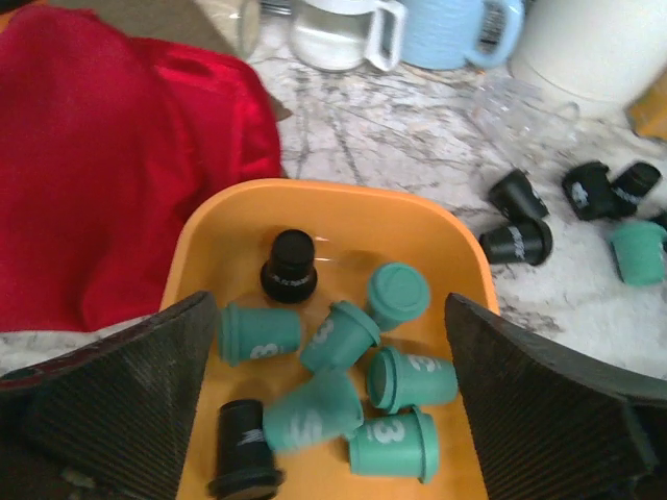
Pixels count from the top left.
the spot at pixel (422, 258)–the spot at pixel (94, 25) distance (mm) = 282
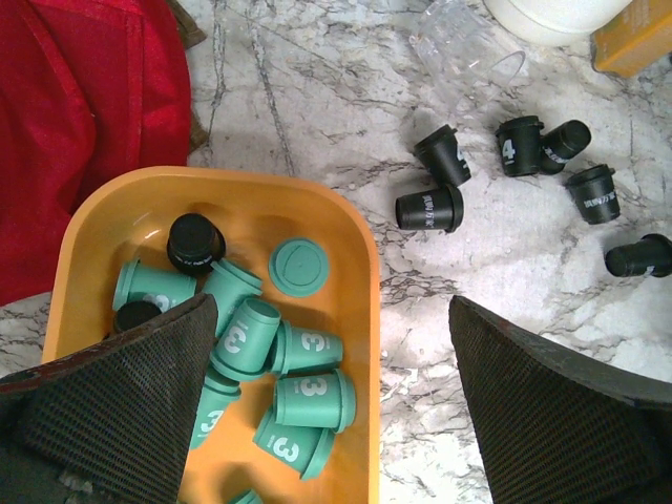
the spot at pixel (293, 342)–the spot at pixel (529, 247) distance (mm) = 211
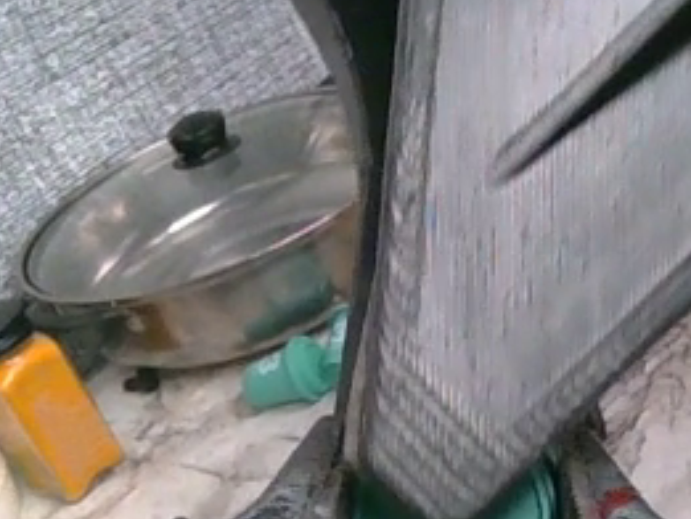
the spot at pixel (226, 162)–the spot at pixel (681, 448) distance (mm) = 358
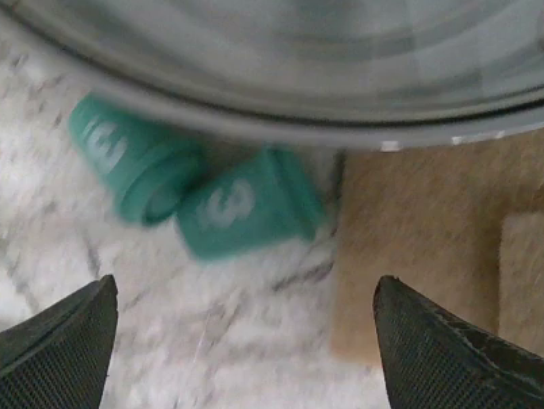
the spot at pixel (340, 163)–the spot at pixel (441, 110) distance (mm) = 78
